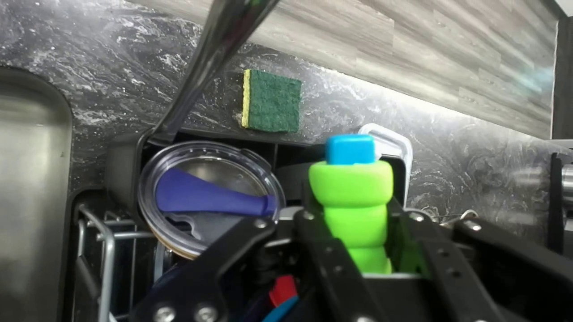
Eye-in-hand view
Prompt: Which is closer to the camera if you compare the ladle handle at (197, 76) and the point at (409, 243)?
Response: point at (409, 243)

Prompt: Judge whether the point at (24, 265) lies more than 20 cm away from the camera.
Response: Yes

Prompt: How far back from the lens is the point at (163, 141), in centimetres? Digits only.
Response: 20

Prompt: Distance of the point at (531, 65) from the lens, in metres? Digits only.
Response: 4.18

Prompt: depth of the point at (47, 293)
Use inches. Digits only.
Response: 15

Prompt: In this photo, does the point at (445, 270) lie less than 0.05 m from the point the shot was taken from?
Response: No

